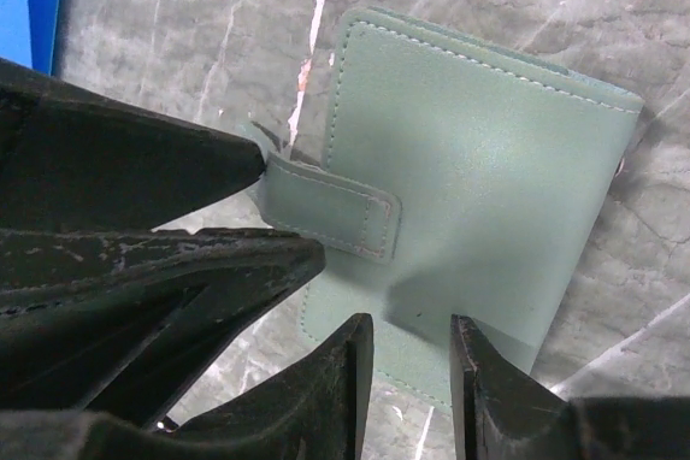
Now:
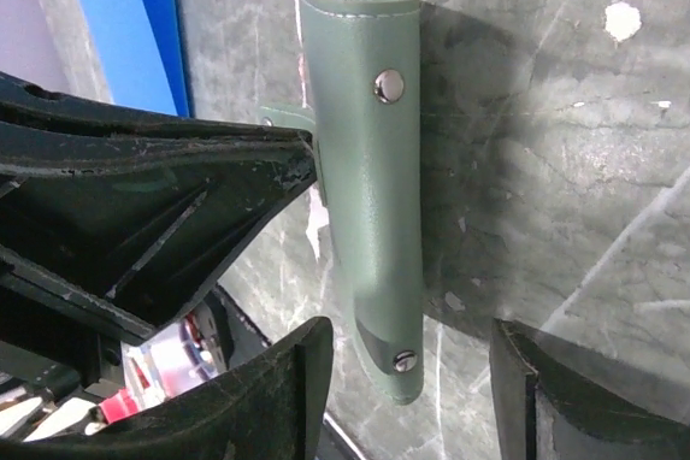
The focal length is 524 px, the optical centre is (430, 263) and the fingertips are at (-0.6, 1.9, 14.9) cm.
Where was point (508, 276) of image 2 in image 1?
[561, 316]
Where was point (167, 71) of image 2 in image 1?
[34, 35]
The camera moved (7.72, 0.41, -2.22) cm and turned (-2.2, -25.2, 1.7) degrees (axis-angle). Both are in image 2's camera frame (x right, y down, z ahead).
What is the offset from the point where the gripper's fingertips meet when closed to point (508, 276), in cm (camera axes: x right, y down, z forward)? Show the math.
Match in image 1: (561, 316)
Lens distortion: small
Corrected for the turn = (561, 316) rotated by (2.2, 25.2, -1.7) degrees = (859, 297)
Shift in x = 859 − 508 = 351 px
Pixels from centre = 859 − 430 = 429 px
Depth = (focal length × move right − pixels from centre × move ahead) / shift = (524 × 7.72 − 429 × (-2.22)) / 351 = (4045.28 − (-952.38)) / 351 = 4997.66 / 351 = 14.2 cm
Right of the camera = (x − centre x) × depth / focal length = (508 − 430) × 14.2 / 524 = 2.1 cm
Down from the camera = (y − centre y) × depth / focal length = (276 − 263) × 14.2 / 524 = 0.4 cm
From the fingertips = (right, down, depth) − fingertips = (2.1, 0.4, 14.2) − (-0.6, 1.9, 14.9) = (2.7, -1.5, -0.7) cm
Between the fingers? maybe
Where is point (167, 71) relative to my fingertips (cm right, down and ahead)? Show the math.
Match in image 1: (34, 35)
Lens distortion: small
Corrected for the turn = (34, 35) rotated by (2.2, 25.2, -1.7) degrees = (311, 63)
Shift in x = 311 − 167 = 144 px
Pixels from centre = 311 − 430 = -119 px
Depth = (focal length × move right − pixels from centre × move ahead) / shift = (524 × 7.72 − (-119) × (-2.22)) / 144 = (4045.28 − 264.18) / 144 = 3781.1 / 144 = 26.3 cm
Right of the camera = (x − centre x) × depth / focal length = (167 − 430) × 26.3 / 524 = -13.2 cm
Down from the camera = (y − centre y) × depth / focal length = (71 − 263) × 26.3 / 524 = -9.6 cm
From the fingertips = (right, down, depth) − fingertips = (-13.2, -9.6, 26.3) − (-0.6, 1.9, 14.9) = (-12.6, -11.5, 11.4) cm
Between the fingers? no
